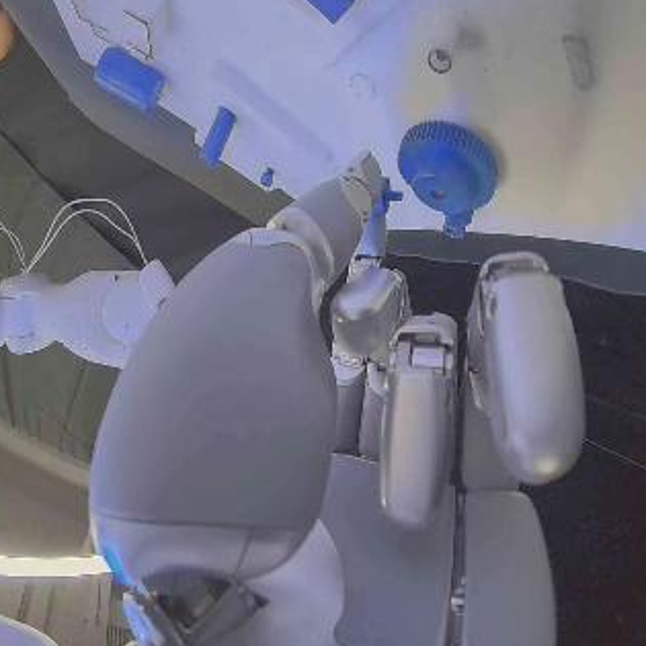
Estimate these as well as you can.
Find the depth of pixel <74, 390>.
92.9 cm.
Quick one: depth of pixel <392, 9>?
7.2 cm.
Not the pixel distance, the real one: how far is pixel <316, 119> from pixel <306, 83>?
3.2 cm.
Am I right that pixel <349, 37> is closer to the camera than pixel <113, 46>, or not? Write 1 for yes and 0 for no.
1
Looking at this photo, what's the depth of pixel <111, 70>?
15.8 cm.
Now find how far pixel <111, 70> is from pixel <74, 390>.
127.3 cm.
